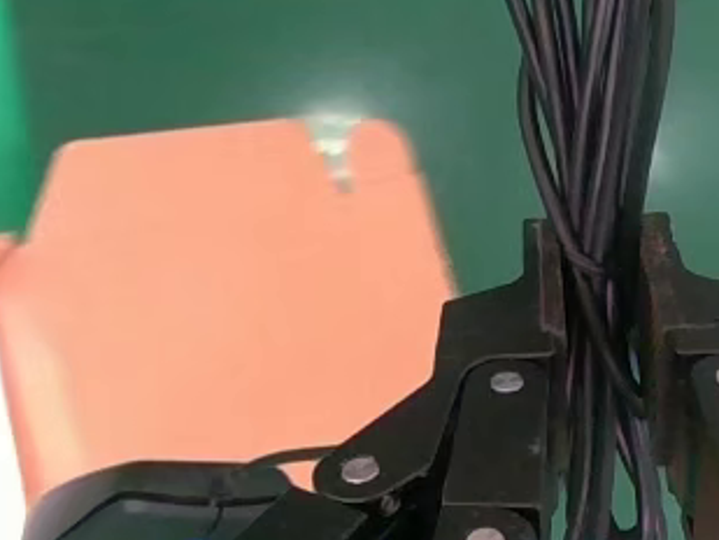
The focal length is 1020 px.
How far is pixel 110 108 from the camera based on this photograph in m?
0.618

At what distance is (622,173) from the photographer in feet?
0.459

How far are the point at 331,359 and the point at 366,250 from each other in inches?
2.67

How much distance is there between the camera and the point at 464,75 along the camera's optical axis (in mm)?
794

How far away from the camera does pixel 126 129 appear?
0.619 metres

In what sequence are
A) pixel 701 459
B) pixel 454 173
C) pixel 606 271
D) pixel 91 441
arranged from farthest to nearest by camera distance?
pixel 454 173 > pixel 91 441 > pixel 606 271 > pixel 701 459

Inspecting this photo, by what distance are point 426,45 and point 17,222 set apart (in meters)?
0.344

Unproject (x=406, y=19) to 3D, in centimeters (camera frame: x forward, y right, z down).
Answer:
(77.5, 3.7, -19.1)

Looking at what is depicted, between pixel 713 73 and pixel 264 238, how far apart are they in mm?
491

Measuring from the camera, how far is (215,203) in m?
0.551

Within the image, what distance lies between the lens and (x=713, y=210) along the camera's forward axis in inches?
31.08

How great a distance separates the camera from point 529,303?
0.131 metres

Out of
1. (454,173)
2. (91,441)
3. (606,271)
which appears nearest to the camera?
(606,271)

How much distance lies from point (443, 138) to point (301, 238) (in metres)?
0.228

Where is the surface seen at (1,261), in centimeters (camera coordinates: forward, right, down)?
(52.2, -16.8, -0.4)

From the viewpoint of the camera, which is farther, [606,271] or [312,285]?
[312,285]

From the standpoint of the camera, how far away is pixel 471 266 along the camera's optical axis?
73.8cm

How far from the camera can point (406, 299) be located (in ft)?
1.935

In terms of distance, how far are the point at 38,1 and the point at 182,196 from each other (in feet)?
0.541

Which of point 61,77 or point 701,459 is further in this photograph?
point 61,77

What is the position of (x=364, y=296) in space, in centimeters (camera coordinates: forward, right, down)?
(57.6, 0.5, 1.5)

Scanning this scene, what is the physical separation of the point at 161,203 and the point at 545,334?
0.434 metres

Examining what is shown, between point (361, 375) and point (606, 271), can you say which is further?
point (361, 375)
